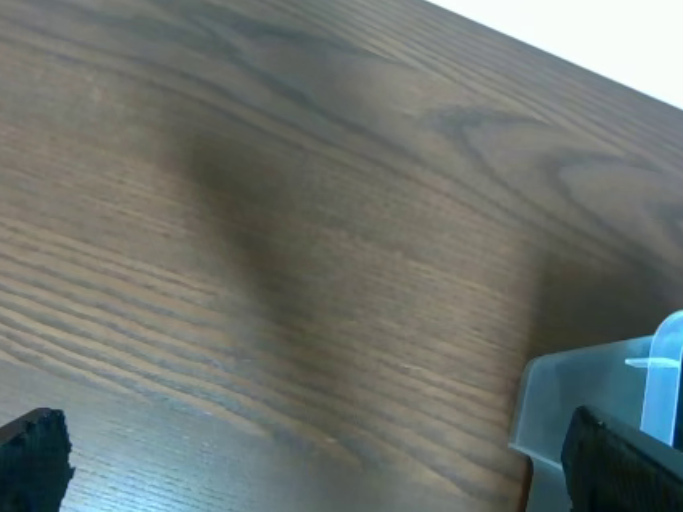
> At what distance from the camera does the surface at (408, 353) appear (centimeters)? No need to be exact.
I'd say 36 centimeters.
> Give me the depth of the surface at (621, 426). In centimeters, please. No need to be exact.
Around 9 centimeters.
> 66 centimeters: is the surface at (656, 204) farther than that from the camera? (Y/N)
N.
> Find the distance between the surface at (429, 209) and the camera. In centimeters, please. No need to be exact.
About 39 centimeters from the camera.
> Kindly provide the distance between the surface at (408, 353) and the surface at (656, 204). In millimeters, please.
Just about 252 millimeters.
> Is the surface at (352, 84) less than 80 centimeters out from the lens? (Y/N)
Y.
